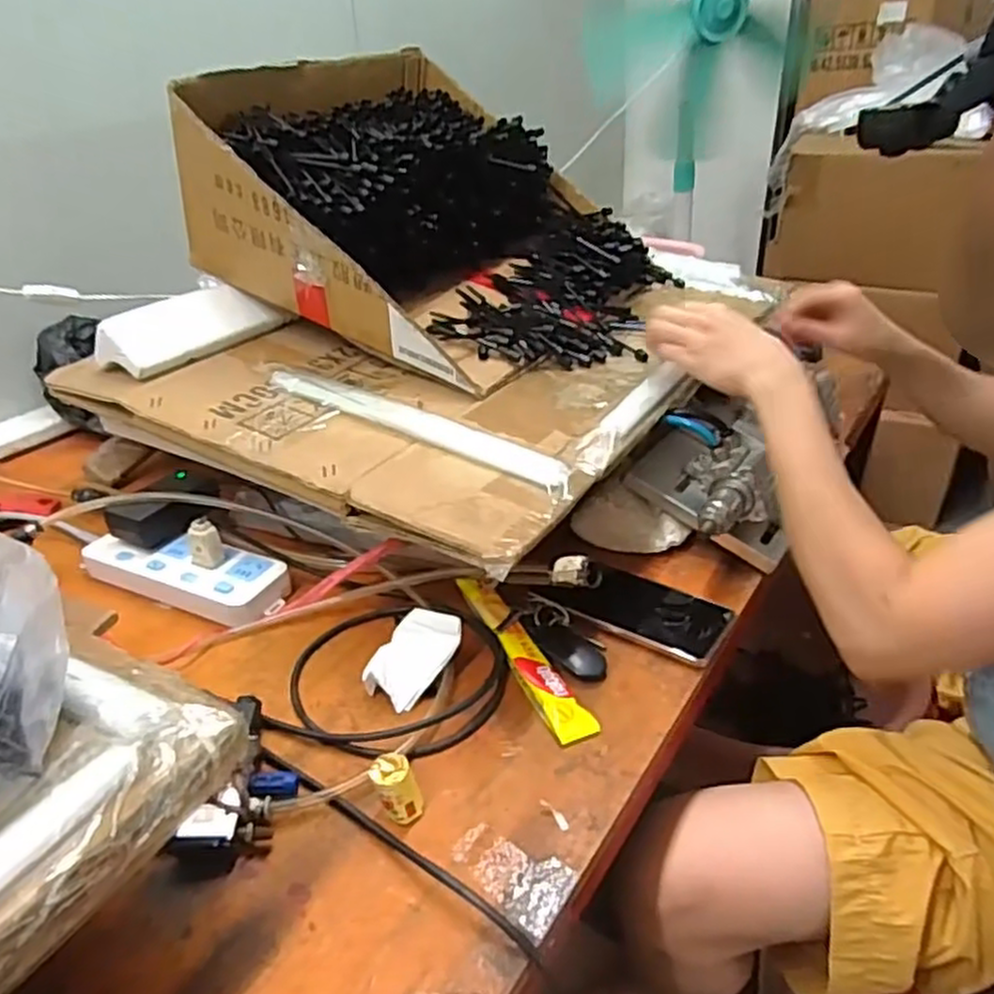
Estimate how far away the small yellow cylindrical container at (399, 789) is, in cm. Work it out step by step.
Edges: (382, 754), (414, 823)
Actual span: about 4.8 cm
Apparent span = sqrt((414 - 382)^2 + (823 - 754)^2) = 76 px
Focal length: about 750 px
Distance from the camera = focal length * actual span / apparent span = 750 * 4.8 / 76 = 47.4 cm
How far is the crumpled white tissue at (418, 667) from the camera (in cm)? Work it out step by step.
Edges: (457, 616), (390, 701)
Actual span: about 8.4 cm
Apparent span = sqrt((457 - 390)^2 + (701 - 616)^2) = 108 px
Distance from the camera = focal length * actual span / apparent span = 750 * 8.4 / 108 = 58.3 cm
